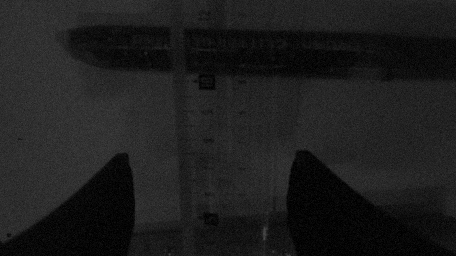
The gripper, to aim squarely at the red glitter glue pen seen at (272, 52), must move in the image up.
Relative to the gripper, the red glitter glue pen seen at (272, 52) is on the right.
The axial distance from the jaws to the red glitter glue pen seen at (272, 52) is 9 mm.
